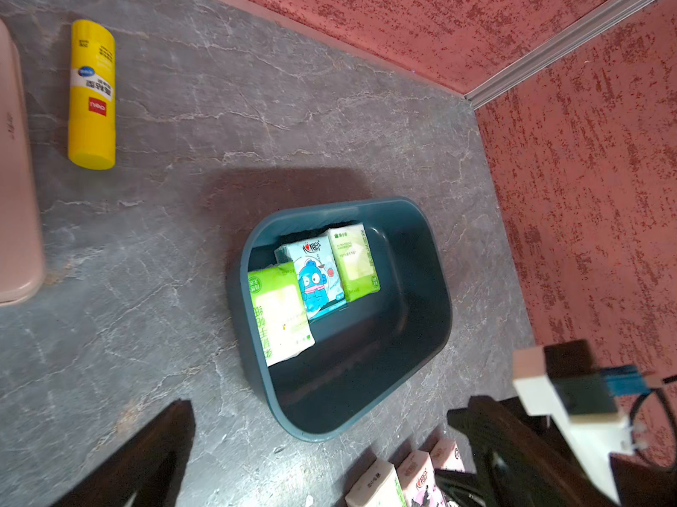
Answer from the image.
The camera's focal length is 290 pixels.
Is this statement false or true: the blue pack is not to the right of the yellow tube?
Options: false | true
false
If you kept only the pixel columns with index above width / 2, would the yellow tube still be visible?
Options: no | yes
no
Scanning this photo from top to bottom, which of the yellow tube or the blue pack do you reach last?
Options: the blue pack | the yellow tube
the blue pack
